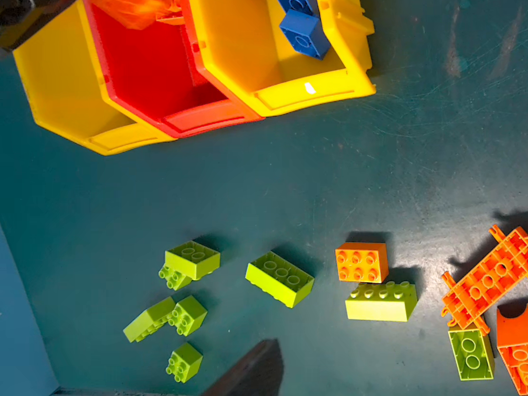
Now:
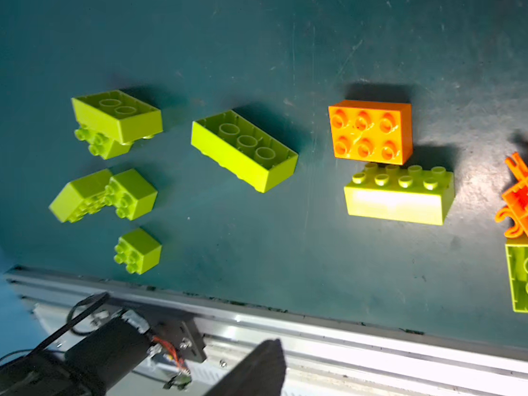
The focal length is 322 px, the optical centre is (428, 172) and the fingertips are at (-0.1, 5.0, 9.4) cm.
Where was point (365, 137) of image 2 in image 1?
[357, 267]
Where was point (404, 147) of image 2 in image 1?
[382, 272]
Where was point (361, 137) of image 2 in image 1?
[355, 267]
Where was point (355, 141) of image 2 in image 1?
[352, 270]
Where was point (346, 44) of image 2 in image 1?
[345, 210]
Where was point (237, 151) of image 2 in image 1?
[275, 280]
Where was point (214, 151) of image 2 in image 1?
[260, 281]
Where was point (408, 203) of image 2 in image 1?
[386, 308]
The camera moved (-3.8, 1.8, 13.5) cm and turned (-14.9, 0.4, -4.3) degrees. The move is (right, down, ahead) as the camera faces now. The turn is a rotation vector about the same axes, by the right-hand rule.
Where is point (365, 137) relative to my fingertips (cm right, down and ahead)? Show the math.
Same point in image 1: (357, 267)
Lens distortion: small, but non-square pixels can throw off triangulation
Depth by eye ≈ 19.9 cm
Right of the camera ≈ -3.9 cm
Down from the camera ≈ -2.0 cm
Offset = (right, down, depth) - fingertips = (-3.9, -2.0, 19.9) - (-0.1, 5.0, 9.4) = (-3.8, -7.0, 10.5) cm
Would the fingertips close on that exact spot? no
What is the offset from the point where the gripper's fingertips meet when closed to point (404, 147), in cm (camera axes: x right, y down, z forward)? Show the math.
Same point in image 1: (382, 272)
Lens distortion: small, but non-square pixels can throw off triangulation
Depth by eye ≈ 19.9 cm
Right of the camera = (x - centre x) · depth / focal length = (404 - 428) · 19.9 / 322 = -1.5 cm
Down from the camera = (y - centre y) · depth / focal length = (147 - 172) · 19.9 / 322 = -1.5 cm
Offset = (right, down, depth) - fingertips = (-1.5, -1.5, 19.9) - (-0.1, 5.0, 9.4) = (-1.4, -6.5, 10.5) cm
Would the fingertips close on that exact spot? no
